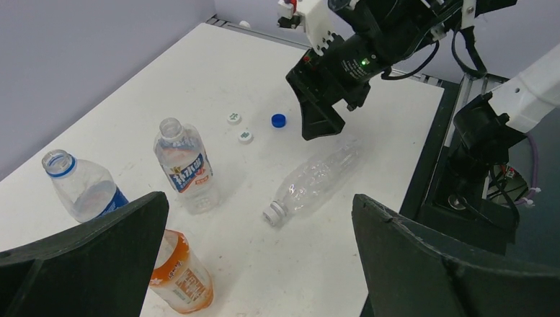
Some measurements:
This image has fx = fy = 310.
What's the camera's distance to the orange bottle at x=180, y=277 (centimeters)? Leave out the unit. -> 33.5
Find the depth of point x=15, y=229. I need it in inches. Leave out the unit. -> 20.8
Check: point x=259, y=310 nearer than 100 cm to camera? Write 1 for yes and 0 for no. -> 1
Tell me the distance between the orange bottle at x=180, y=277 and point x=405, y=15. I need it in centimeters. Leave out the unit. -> 36.1
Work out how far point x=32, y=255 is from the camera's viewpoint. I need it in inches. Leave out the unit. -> 2.8
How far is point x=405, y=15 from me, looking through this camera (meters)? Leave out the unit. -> 0.317
